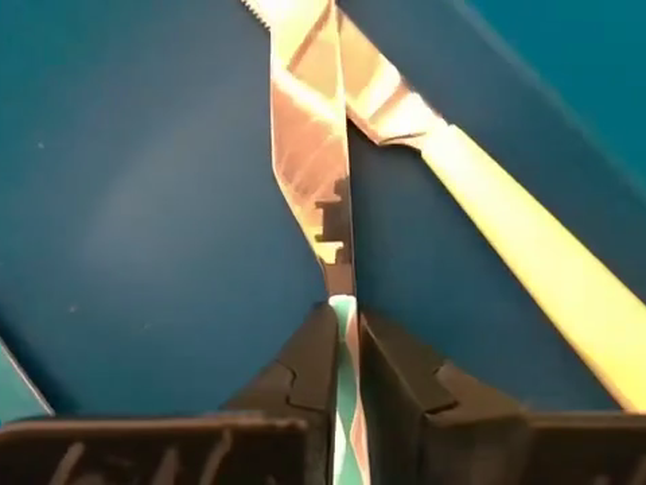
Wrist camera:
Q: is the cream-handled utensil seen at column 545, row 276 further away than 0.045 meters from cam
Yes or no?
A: Yes
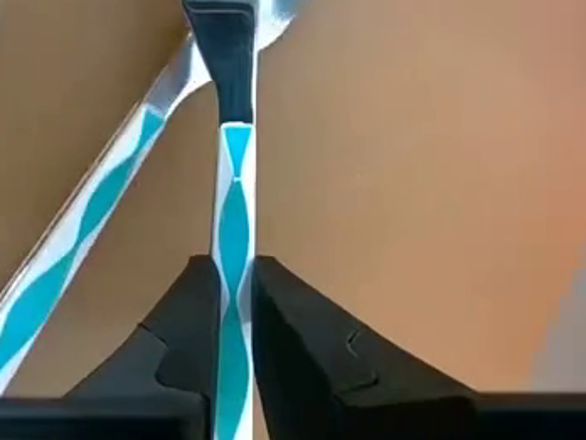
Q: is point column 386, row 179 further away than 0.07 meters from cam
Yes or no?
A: Yes
